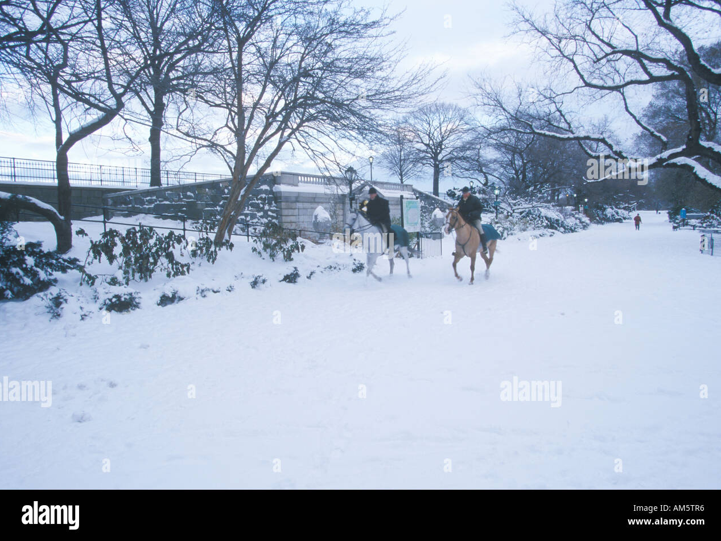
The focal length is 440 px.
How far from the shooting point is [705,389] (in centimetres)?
434

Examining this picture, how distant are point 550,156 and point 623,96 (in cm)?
2180

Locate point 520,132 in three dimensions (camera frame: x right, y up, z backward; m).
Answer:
(8.26, 7.11, -22.53)

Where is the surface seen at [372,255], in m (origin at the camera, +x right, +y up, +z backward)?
(0.32, 0.41, -11.79)

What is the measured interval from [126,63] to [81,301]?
16.8 feet

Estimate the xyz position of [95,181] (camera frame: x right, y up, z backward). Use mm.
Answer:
(-15654, 5271, -25996)

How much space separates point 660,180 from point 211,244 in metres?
51.5

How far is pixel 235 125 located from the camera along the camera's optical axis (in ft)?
40.9

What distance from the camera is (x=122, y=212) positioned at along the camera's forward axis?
64.9 feet

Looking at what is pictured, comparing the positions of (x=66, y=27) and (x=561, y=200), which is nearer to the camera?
(x=66, y=27)

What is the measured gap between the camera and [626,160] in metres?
22.0

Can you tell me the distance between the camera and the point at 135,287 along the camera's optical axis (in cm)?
914

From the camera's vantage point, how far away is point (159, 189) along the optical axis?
19598 mm

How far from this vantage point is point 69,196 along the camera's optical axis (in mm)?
10164

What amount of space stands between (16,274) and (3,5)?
13.9ft

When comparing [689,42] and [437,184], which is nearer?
[689,42]

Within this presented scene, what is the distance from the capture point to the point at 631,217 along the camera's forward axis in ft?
205

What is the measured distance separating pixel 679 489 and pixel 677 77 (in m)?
22.1

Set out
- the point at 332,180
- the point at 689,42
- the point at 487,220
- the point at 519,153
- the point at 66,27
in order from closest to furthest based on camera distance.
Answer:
the point at 66,27 < the point at 332,180 < the point at 689,42 < the point at 487,220 < the point at 519,153

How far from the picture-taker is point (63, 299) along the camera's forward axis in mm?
7656

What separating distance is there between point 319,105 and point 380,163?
3604cm
